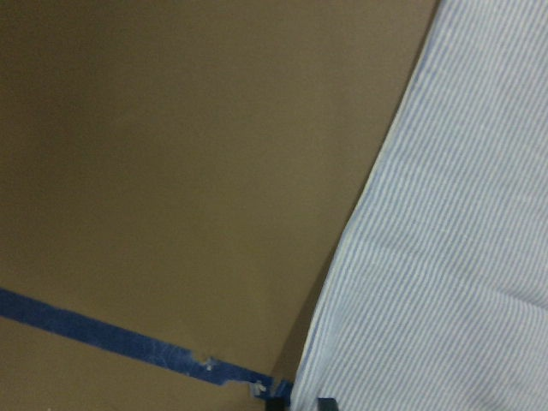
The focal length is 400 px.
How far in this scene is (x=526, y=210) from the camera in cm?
17.2

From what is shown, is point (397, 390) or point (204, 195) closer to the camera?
point (204, 195)

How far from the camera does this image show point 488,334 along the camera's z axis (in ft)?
0.58

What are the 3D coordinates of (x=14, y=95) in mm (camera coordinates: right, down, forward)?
(-90, -39, 138)

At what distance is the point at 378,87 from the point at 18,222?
14.3cm

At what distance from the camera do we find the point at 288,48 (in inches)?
5.87

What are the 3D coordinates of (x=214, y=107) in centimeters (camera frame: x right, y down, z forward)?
(-2.2, -3.7, 14.8)

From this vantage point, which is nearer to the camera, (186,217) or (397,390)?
(186,217)

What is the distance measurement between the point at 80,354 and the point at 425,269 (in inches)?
5.62

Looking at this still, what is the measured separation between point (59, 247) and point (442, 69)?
0.16m

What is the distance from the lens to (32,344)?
14.8cm

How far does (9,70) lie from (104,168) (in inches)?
1.77

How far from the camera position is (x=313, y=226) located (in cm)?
15.9

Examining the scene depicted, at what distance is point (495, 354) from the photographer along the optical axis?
0.18m

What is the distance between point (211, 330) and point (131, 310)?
3.2 centimetres

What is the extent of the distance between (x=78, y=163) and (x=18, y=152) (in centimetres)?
2.0

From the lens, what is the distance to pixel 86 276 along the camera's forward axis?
0.486ft

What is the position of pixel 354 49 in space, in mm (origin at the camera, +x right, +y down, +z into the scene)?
(31, -61, 153)

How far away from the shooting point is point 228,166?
15.1cm

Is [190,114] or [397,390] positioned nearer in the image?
[190,114]

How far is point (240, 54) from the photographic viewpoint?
0.15 meters
